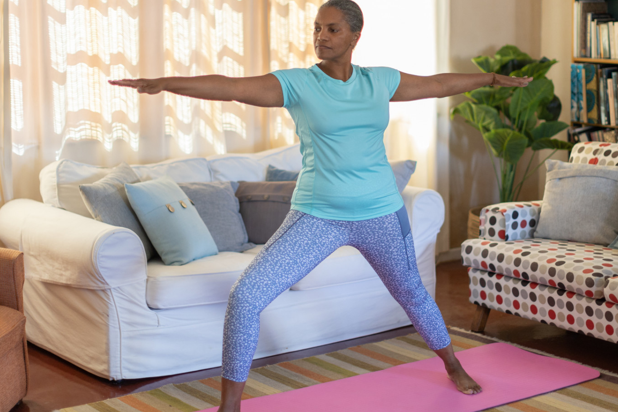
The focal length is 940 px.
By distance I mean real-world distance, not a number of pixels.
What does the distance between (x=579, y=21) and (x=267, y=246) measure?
11.1ft

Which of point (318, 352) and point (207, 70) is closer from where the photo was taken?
point (318, 352)

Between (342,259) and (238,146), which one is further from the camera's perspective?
(238,146)

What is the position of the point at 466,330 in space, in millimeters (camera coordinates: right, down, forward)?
(746, 589, 4418)

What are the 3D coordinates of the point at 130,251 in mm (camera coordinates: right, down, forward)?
(-699, 179, 3714)

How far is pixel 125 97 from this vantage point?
4719mm

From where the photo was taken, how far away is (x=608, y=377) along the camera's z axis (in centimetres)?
371

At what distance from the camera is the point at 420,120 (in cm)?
564

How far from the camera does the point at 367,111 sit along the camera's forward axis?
3.07 m

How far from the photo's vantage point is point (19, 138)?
4.48 metres

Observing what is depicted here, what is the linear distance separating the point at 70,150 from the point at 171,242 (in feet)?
3.08

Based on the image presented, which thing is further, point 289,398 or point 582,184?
point 582,184

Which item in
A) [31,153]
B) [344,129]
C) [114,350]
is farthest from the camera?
[31,153]

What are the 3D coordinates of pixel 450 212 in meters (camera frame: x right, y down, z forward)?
(0.91, 0.04, 6.04)

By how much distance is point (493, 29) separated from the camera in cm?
601

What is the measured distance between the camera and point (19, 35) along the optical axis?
442cm

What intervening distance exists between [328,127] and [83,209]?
1.59m

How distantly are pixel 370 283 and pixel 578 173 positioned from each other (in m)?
1.11

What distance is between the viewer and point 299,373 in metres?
3.83

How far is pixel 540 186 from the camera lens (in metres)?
6.29

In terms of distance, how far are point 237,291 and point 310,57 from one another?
248cm

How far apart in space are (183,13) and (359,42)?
1088mm

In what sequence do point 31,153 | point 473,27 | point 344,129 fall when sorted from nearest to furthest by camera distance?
point 344,129, point 31,153, point 473,27
